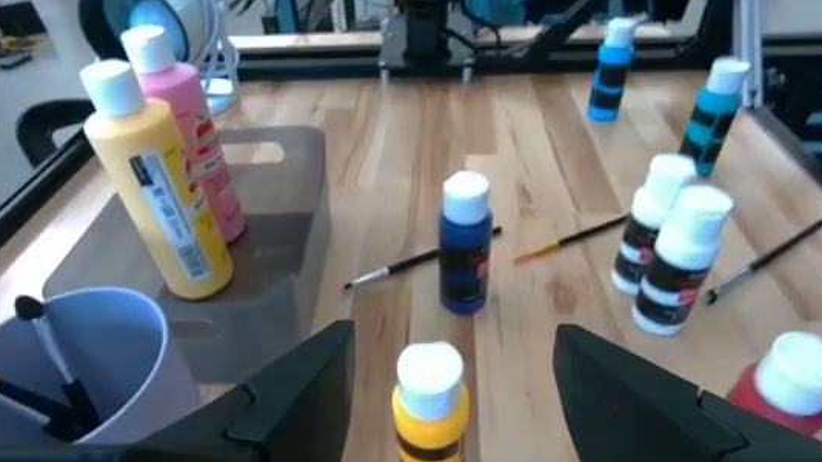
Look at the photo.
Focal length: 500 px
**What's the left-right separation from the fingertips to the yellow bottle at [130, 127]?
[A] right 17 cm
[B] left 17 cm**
B

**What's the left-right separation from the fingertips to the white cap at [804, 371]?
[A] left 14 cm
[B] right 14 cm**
B

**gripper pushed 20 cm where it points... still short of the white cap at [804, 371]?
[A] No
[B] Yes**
A

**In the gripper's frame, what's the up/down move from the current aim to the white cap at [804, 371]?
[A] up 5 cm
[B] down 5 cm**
B

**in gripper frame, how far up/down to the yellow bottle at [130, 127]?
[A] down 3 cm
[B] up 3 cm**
B

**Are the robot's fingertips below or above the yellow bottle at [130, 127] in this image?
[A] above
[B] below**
B

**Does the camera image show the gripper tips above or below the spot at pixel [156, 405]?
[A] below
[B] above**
B

